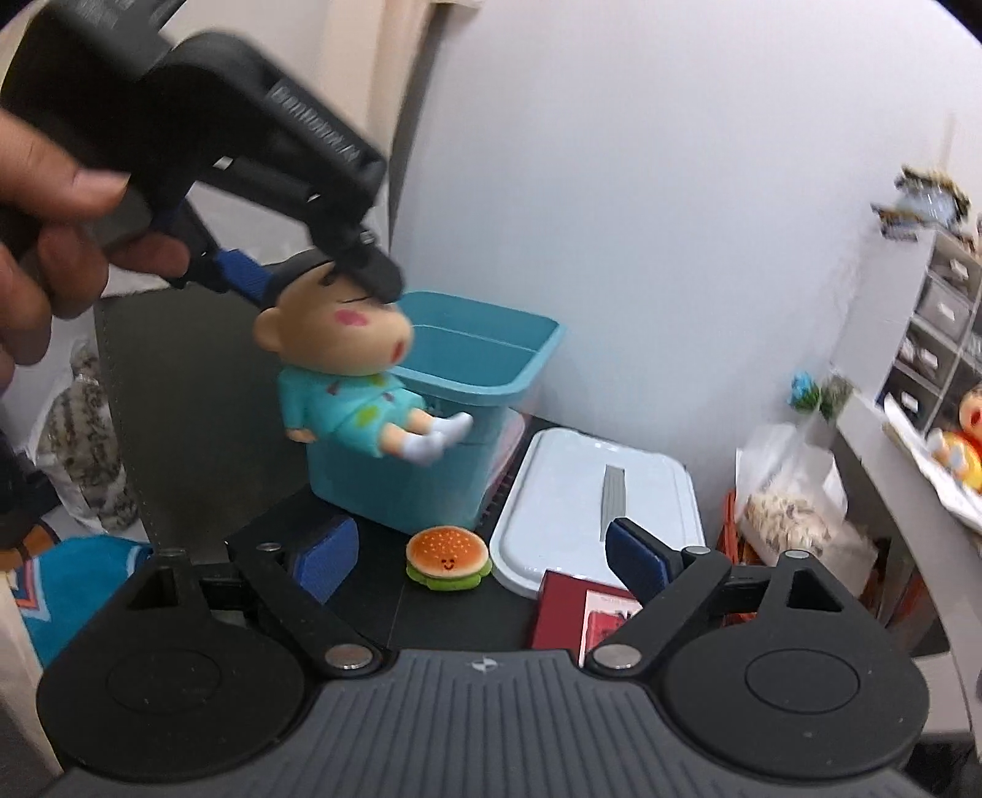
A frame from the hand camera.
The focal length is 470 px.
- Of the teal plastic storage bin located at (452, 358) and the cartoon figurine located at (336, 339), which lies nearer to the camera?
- That would be the cartoon figurine.
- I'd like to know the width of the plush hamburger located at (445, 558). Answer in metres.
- The plush hamburger located at (445, 558): about 0.05 metres.
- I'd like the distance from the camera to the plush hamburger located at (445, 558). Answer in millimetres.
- I'd say 274 millimetres.
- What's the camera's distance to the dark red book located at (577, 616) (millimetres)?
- About 223 millimetres.
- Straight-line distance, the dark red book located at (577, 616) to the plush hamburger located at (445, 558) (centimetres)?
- 9 centimetres or so.
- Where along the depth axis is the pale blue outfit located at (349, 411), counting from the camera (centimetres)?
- I'd estimate 19 centimetres.
